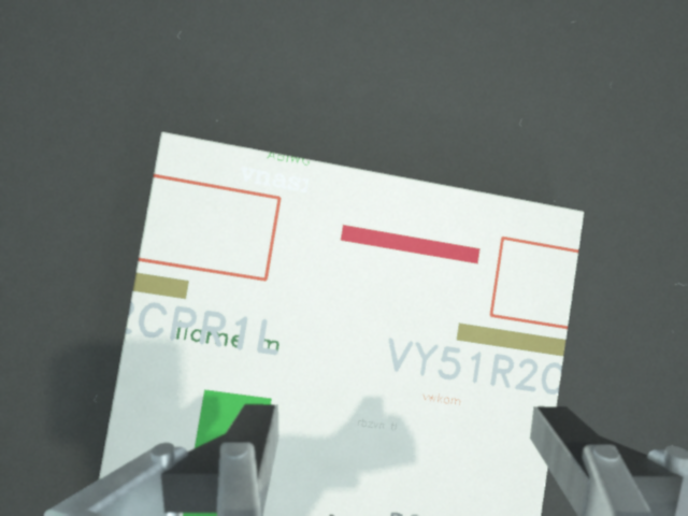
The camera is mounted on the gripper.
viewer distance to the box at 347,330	227 mm
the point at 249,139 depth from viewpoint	248 mm
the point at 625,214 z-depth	271 mm
